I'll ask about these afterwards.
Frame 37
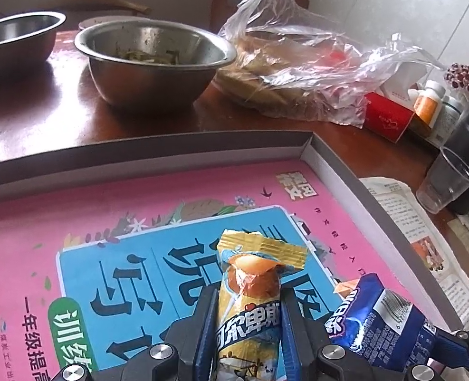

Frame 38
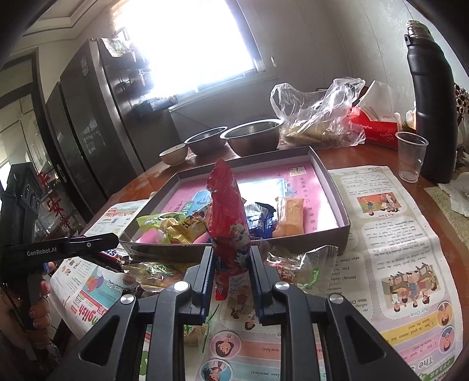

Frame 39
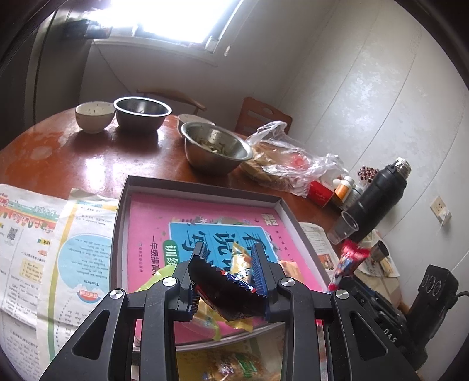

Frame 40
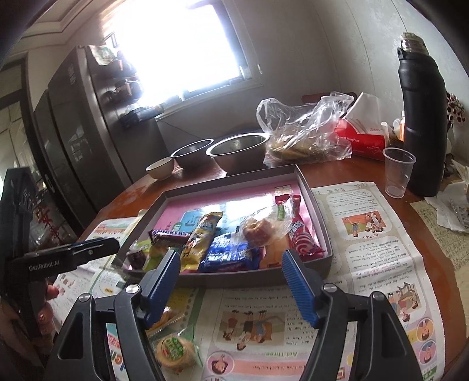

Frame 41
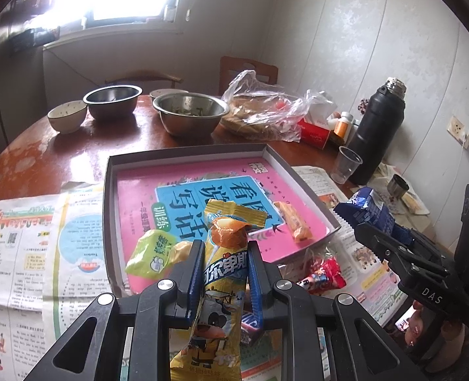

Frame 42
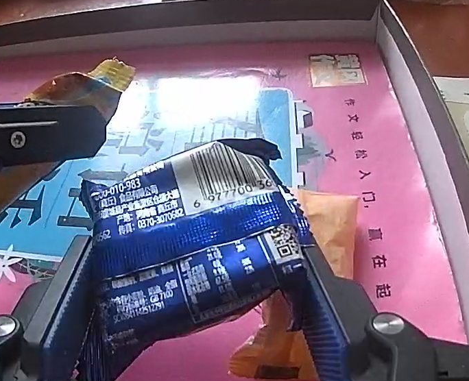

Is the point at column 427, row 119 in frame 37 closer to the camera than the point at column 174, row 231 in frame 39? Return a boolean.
false
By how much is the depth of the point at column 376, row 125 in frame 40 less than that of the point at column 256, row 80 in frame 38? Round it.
31 inches
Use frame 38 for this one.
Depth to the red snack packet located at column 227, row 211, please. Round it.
4 inches
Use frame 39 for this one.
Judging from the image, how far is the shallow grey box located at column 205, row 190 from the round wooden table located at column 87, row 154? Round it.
10 inches
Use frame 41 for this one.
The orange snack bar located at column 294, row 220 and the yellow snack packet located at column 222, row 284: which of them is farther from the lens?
the orange snack bar
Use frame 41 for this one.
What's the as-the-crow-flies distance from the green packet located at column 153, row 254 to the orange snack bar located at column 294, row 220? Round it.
7 inches
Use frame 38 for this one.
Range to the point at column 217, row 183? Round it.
4 inches
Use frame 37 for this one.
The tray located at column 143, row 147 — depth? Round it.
8 inches
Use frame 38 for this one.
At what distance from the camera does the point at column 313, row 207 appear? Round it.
8 inches
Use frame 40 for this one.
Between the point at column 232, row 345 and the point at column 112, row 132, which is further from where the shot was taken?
the point at column 112, row 132
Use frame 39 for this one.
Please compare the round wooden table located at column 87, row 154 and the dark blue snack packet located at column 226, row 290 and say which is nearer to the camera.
the dark blue snack packet
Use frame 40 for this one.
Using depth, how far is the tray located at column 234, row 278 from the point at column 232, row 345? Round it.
3 inches
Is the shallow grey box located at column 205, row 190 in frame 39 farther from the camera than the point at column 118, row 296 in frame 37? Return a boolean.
true
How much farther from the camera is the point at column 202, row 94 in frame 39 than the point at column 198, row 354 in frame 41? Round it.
41 inches
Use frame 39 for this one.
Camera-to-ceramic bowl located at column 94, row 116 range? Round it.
11 inches
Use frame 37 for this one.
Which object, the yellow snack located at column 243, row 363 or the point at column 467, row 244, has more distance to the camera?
the point at column 467, row 244
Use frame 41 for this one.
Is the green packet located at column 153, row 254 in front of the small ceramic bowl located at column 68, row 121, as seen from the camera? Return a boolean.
true
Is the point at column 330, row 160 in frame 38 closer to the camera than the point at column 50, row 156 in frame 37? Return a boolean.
false
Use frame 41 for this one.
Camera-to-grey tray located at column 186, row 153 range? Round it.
13 inches
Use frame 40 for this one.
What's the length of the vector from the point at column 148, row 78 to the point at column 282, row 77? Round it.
43 inches
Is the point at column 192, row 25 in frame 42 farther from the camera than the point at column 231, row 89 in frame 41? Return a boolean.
false
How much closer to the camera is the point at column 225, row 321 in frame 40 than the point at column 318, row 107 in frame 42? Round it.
2 inches
